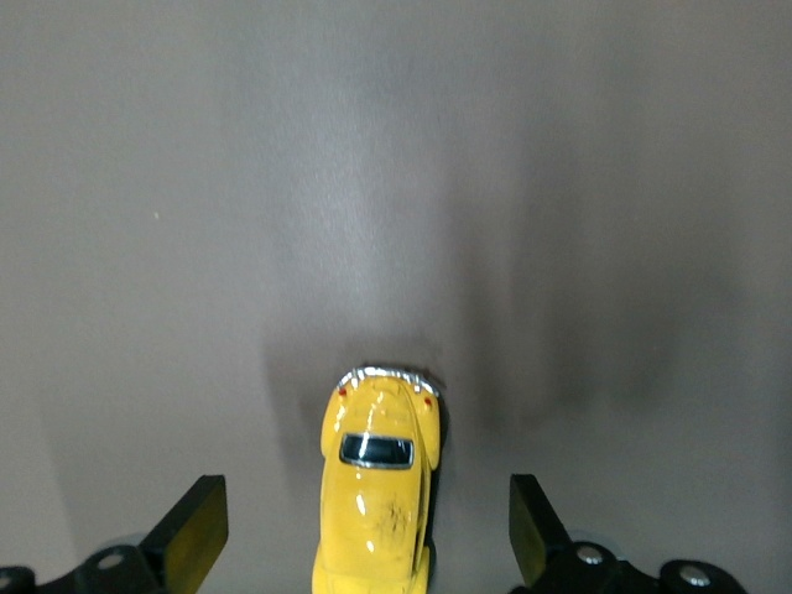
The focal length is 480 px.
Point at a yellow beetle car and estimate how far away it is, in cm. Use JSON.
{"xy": [380, 427], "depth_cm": 16.6}
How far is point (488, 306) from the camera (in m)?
0.183
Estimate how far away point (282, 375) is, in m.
0.195
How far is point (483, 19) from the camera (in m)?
0.166
